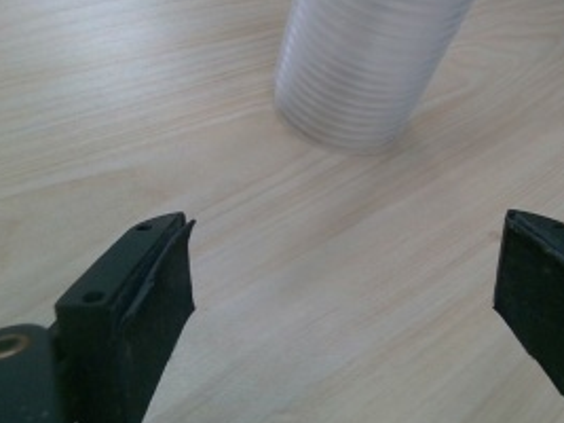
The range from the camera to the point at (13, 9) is 23.1 centimeters.
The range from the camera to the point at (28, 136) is 19.0 centimeters.
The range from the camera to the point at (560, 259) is 7.7 centimeters.
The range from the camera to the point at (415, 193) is 21.6 centimeters.
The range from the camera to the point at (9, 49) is 21.5 centimeters.
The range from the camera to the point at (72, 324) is 6.6 centimeters.
